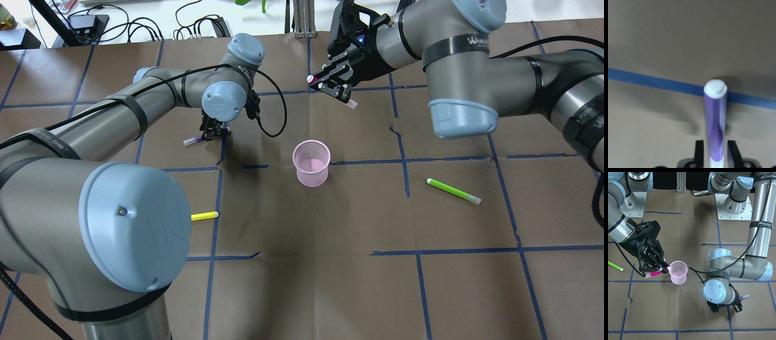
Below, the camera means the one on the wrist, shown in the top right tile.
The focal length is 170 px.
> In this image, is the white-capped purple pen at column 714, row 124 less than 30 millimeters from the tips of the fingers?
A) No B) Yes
A)
